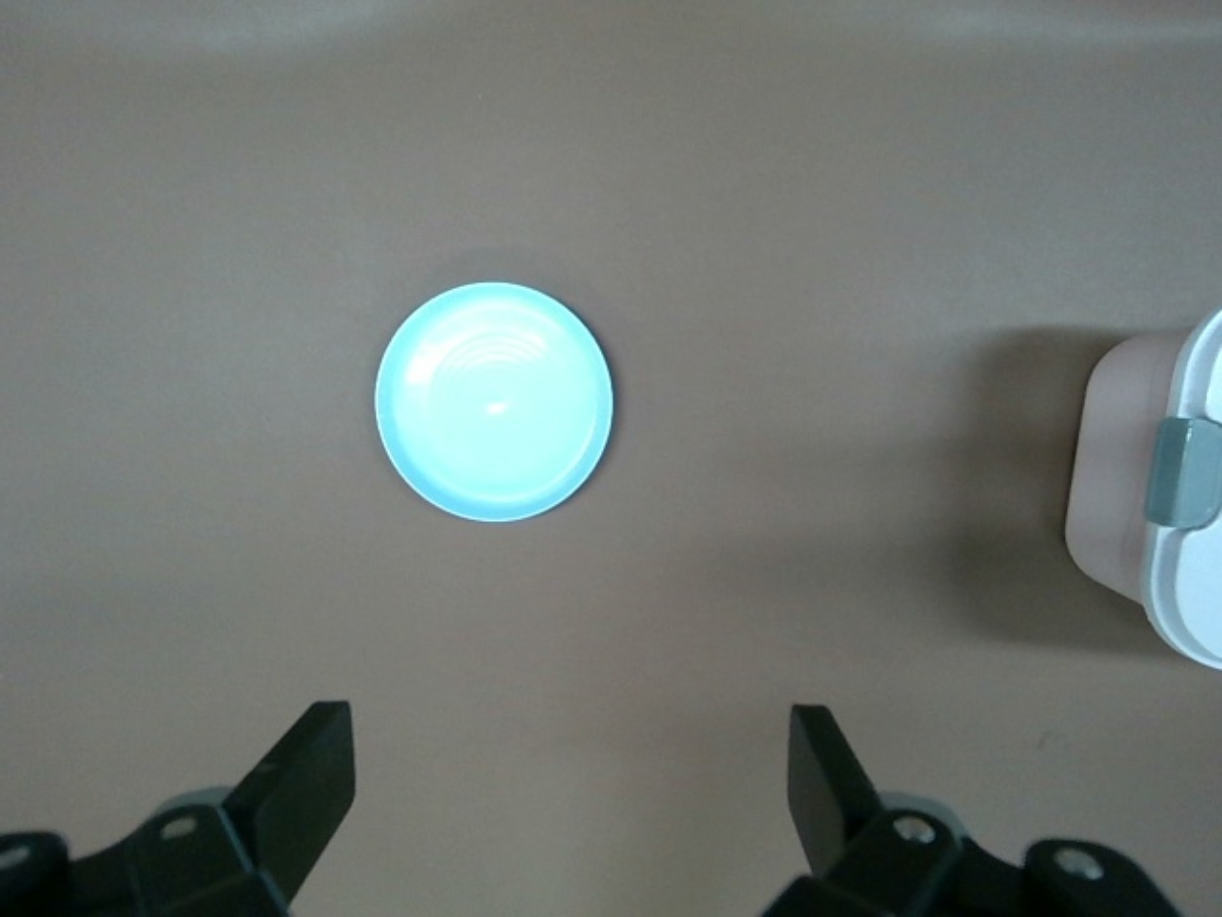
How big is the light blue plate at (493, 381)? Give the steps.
Real size ≈ 18.5 cm
Edges: (493, 283), (493, 520)
Apparent size = 520 − 283 = 237 px
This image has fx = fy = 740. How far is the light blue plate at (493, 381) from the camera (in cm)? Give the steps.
Depth = focal length × real size / apparent size = 740 × 18.5 / 237 = 57.8 cm
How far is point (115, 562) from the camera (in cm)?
61.8
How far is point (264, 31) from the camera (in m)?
0.569
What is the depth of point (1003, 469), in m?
0.586
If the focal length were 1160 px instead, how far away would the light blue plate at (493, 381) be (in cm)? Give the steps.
Depth = focal length × real size / apparent size = 1160 × 18.5 / 237 = 90.5 cm
